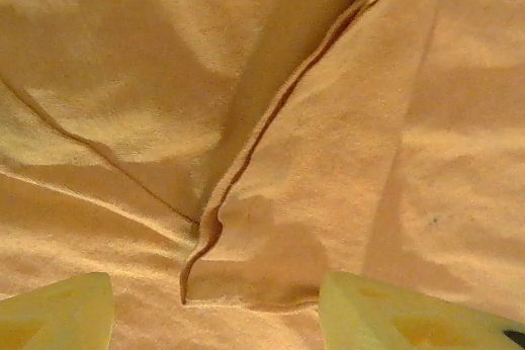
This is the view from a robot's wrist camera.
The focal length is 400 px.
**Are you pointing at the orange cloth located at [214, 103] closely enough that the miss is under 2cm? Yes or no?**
no

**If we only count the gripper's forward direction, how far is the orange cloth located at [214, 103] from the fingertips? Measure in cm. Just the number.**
4.1

